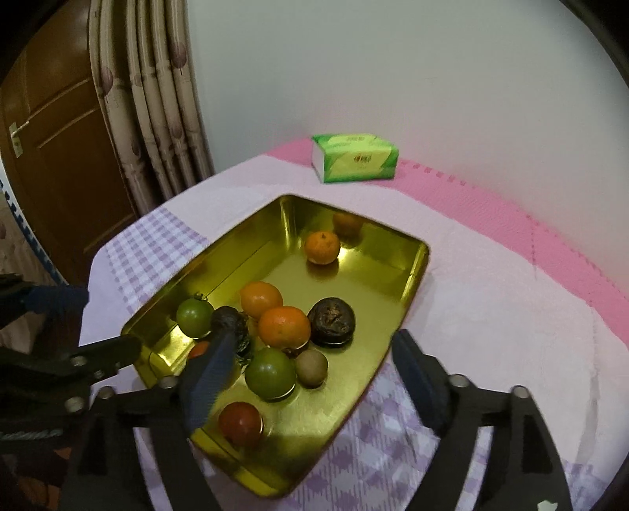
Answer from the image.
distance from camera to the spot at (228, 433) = 12.3 centimeters
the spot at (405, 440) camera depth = 13.3 centimeters
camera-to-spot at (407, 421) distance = 14.3 centimeters
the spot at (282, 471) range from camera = 12.3 centimeters
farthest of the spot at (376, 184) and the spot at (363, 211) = the spot at (376, 184)
